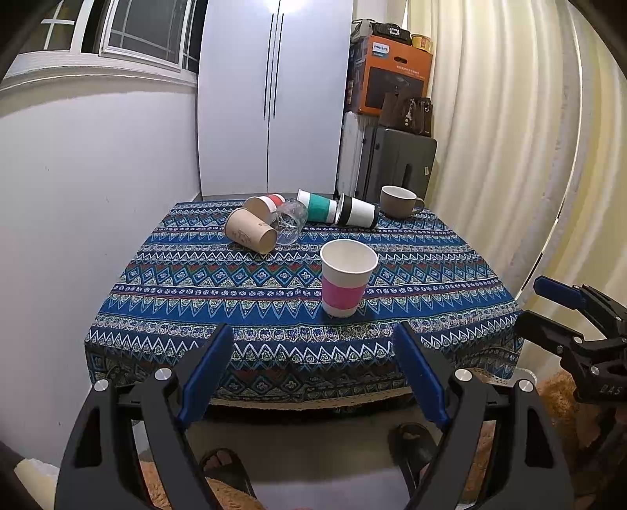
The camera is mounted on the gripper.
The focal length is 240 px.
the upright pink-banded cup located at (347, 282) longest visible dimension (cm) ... 10.7
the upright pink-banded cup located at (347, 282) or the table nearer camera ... upright pink-banded cup
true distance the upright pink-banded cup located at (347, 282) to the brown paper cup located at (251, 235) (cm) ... 21.0
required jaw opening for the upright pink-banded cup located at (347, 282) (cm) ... 6.0
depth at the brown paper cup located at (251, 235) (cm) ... 41.7
